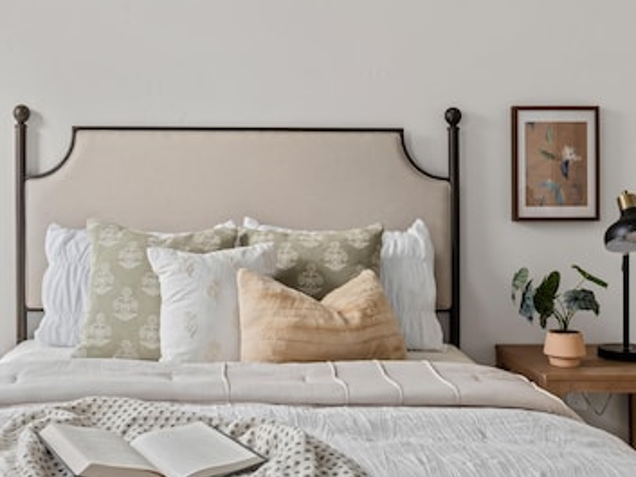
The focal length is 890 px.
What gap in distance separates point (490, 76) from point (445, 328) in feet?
3.12

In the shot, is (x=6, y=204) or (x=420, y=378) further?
(x=6, y=204)

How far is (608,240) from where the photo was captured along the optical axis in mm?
2993

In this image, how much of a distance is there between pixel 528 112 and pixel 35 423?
2.29 m

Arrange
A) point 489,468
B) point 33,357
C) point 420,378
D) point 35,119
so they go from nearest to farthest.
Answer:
point 489,468 → point 420,378 → point 33,357 → point 35,119

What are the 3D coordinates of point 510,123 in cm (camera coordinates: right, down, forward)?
(71, -43, 334)

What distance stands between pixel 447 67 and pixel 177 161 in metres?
1.06

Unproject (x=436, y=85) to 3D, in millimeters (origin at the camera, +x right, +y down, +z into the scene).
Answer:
(440, -569, 3314)

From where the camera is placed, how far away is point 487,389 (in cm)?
219

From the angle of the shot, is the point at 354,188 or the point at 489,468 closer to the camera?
the point at 489,468

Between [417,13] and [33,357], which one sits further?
[417,13]

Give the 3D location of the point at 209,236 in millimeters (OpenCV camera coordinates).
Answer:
(-354, -6, 2897)

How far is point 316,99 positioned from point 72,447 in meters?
2.03

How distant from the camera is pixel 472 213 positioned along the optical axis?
3.36 metres

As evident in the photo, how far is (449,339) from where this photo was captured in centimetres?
335

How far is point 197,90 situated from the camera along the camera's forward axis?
3.23 meters

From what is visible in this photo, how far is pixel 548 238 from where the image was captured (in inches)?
134

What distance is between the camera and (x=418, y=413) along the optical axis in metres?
2.00

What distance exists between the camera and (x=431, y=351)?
3.00 metres

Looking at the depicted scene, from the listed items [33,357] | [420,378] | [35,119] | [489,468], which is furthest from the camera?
[35,119]

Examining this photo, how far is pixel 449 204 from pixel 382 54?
60 cm

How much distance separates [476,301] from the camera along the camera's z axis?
3378mm

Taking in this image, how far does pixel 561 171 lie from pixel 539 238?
26 cm
